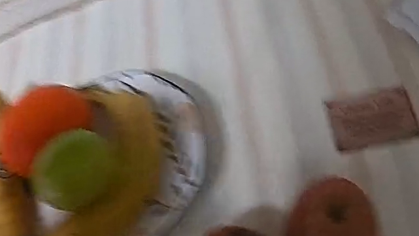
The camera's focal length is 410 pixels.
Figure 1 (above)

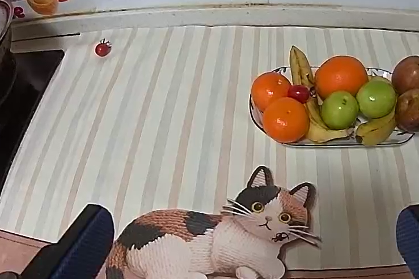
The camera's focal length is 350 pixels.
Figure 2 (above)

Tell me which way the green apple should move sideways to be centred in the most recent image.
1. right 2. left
2
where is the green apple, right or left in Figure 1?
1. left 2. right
1
